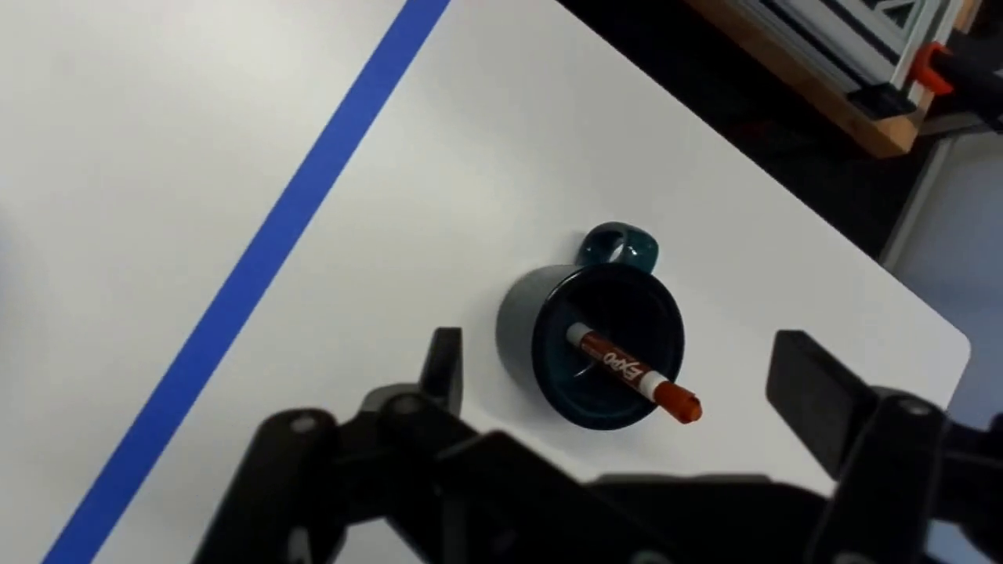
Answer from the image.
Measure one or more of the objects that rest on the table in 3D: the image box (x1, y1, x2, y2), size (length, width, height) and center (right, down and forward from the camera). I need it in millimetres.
- dark teal mug: [496, 222, 684, 430]; [118, 100, 95]; [50, 26, 386] mm

